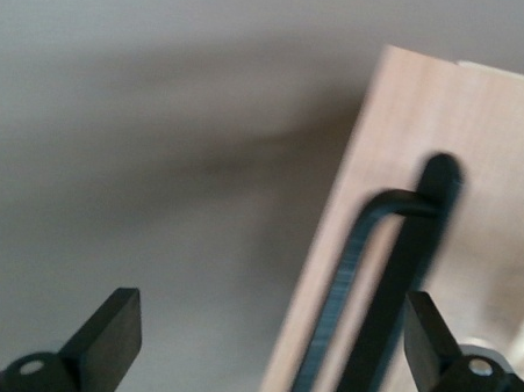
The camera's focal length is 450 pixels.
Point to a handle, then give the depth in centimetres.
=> (393, 287), 21.5 cm
